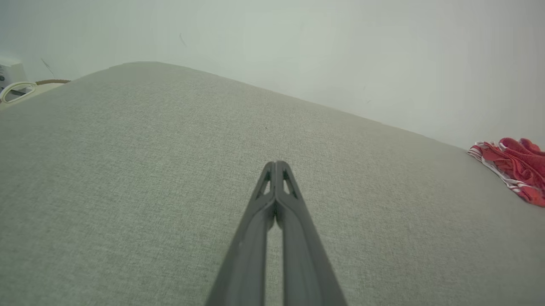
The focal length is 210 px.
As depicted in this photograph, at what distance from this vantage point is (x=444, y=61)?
54.1 centimetres

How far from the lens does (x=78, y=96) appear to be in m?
0.255

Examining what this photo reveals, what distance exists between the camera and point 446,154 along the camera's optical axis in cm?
41.6

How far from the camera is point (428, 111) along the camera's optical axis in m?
0.619

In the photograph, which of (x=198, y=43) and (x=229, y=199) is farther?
(x=198, y=43)

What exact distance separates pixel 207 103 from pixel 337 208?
228 millimetres

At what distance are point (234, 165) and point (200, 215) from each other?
0.216 ft

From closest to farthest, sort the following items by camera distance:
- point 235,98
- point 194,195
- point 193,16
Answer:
point 194,195
point 235,98
point 193,16

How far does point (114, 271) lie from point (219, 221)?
0.252ft

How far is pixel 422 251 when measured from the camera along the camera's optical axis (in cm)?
20.1

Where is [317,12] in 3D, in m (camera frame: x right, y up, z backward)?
(0.113, 0.367, -0.498)

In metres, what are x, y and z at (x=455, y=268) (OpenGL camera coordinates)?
(0.186, -0.109, -0.197)

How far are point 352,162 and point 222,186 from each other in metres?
0.176

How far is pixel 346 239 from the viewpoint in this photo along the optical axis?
19.0 centimetres

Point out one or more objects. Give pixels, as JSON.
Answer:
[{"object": "white cable", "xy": [15, 89]}]

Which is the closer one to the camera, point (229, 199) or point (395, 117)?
point (229, 199)

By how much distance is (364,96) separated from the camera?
23.84 inches

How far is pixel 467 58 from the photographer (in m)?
0.531
